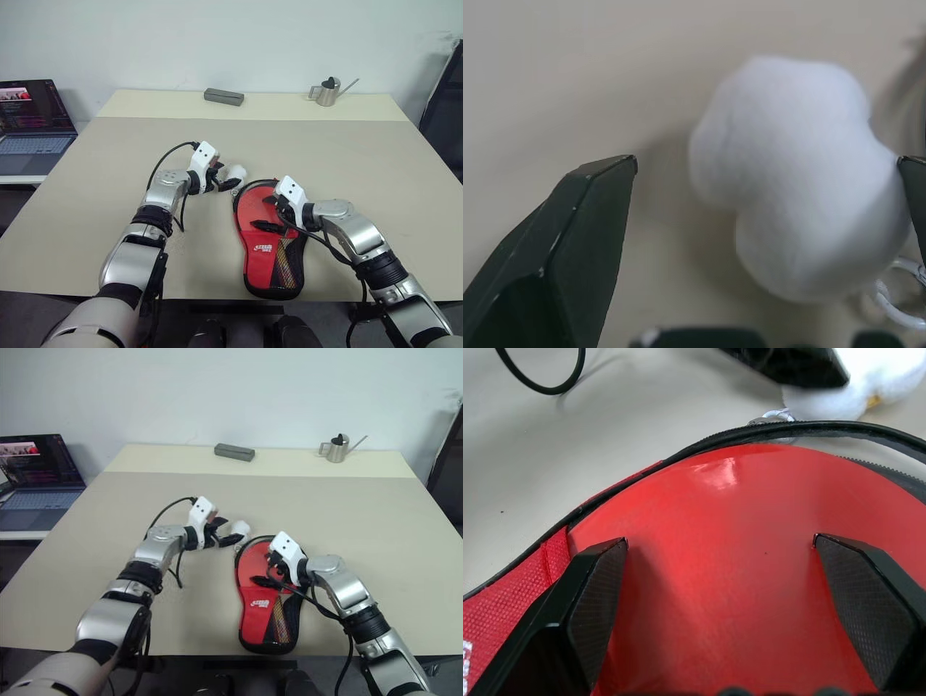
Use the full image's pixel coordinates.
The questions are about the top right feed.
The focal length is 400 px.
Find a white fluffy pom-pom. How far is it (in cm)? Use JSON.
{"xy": [802, 194], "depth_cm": 9.1}
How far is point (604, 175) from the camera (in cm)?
8.1
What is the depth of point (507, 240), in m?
0.063
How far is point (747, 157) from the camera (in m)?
0.096
